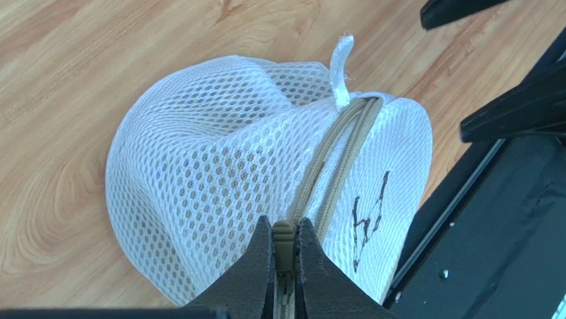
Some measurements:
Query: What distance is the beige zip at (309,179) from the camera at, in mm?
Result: 153
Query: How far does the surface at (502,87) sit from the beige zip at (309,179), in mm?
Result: 293
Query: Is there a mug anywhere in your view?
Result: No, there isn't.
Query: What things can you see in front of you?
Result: I can see a white mesh bag with a zip and a small loop, a wood-grain surface, black gripper parts and a dark area on the right.
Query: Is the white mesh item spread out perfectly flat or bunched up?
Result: It is bunched up and rumpled rather than lying perfectly flat.
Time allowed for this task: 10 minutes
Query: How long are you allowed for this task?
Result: 10 minutes.
